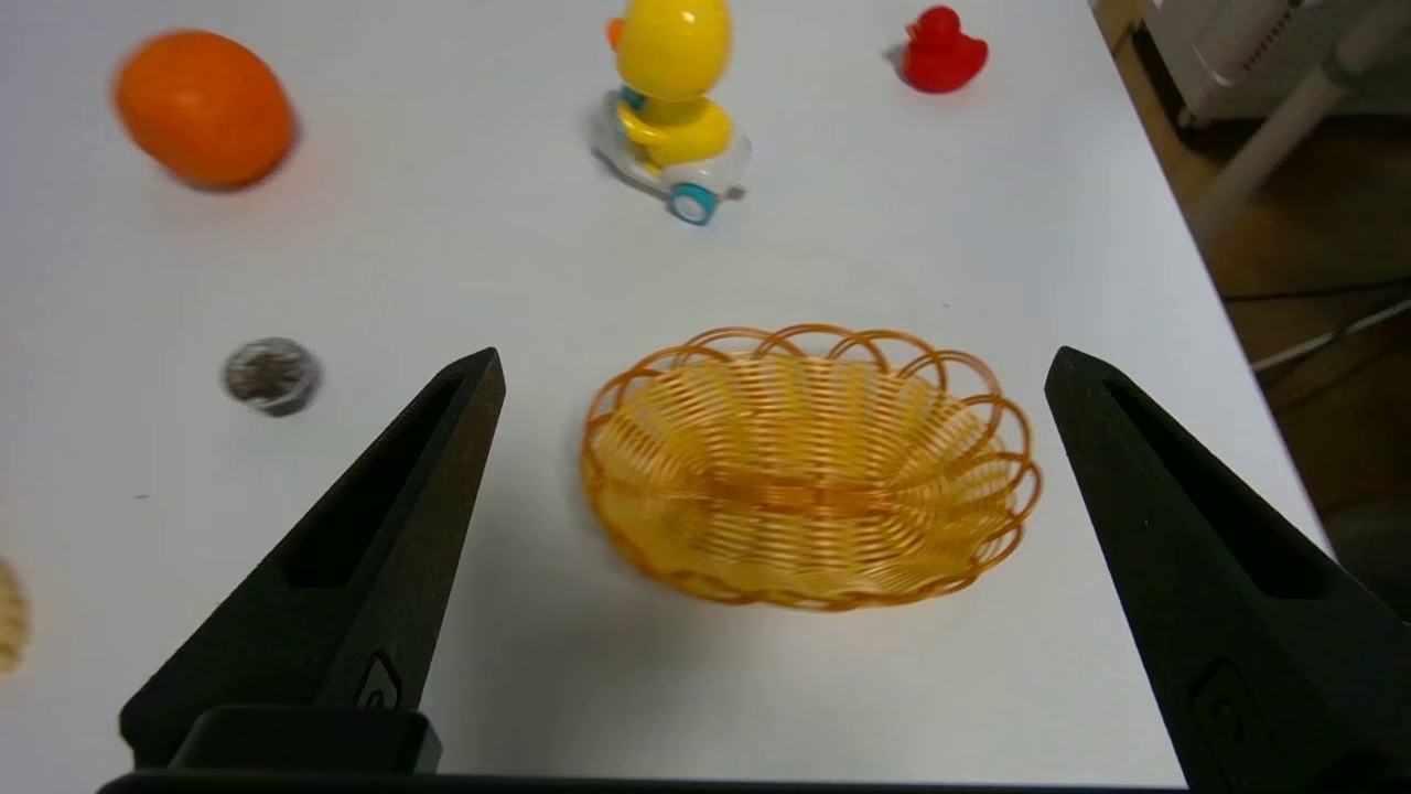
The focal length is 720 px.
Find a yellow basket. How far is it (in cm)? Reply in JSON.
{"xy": [811, 469], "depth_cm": 31.4}
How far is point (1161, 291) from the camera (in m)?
0.385
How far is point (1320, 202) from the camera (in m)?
1.380
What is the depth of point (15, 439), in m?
0.332
